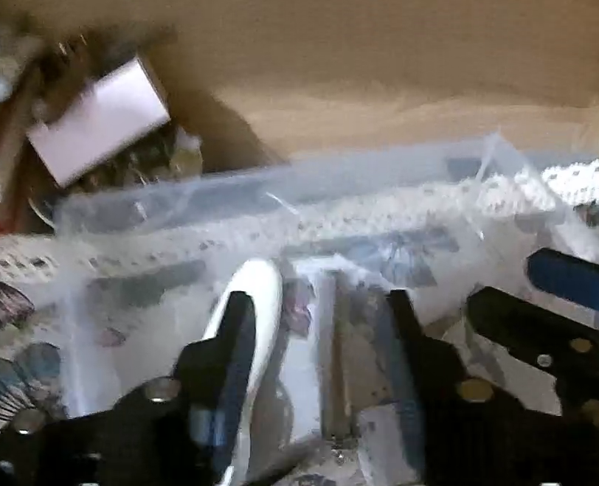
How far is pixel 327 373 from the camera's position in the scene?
225 millimetres

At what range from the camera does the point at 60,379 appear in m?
0.20

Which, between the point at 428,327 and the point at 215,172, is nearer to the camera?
the point at 428,327

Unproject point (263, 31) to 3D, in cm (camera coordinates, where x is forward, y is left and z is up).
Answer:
(26.6, 2.4, 13.4)

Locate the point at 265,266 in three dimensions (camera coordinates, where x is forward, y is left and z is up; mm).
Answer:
(242, 18, -13)

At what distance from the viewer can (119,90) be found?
200 mm

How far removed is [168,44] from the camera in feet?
0.84

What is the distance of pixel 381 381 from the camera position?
22.4cm

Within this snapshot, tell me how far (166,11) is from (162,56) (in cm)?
3.1

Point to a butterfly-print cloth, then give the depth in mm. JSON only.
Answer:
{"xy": [3, 378], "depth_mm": 184}

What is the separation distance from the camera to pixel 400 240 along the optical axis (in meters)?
0.29

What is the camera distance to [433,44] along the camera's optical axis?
0.996 feet

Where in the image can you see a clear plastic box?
(246,194)

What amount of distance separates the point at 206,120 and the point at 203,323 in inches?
5.71

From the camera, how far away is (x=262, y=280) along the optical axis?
23.6cm

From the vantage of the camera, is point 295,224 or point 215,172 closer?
point 295,224

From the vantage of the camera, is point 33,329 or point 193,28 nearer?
point 33,329

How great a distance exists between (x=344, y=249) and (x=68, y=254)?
16.7 centimetres

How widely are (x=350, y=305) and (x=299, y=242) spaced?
0.172 ft
